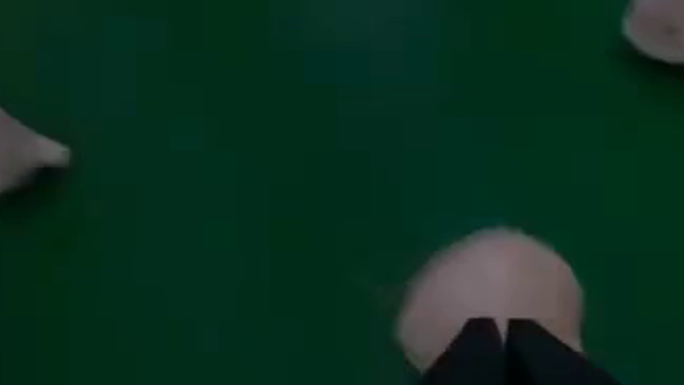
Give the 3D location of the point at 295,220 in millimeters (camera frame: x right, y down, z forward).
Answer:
(-14, 10, 229)

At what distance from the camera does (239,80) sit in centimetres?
27.0

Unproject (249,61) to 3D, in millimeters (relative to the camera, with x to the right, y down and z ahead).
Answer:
(-34, -50, 274)

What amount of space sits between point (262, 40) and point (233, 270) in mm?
100

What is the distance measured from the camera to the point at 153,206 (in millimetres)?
246

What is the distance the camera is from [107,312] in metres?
0.23

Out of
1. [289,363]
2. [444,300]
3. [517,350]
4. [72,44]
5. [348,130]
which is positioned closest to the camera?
[517,350]

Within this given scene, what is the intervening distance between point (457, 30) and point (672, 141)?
0.299 ft

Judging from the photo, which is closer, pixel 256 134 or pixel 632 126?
pixel 632 126

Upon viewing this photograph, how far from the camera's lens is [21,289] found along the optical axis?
9.43 inches

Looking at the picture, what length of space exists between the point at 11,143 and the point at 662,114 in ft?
0.73

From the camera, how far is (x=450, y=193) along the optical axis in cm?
22.1

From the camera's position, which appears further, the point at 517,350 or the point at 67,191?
the point at 67,191

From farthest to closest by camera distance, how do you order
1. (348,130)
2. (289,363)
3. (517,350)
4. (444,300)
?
(348,130) → (289,363) → (444,300) → (517,350)

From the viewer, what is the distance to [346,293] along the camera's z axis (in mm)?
211

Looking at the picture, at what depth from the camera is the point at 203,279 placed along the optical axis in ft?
0.74

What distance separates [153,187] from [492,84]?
0.409 ft

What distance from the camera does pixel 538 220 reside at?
0.21 m

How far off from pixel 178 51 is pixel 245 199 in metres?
0.08

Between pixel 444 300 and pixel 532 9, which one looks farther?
pixel 532 9

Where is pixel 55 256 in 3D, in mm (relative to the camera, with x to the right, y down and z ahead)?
(-95, 22, 244)

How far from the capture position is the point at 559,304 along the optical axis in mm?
159

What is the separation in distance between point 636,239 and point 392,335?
80mm
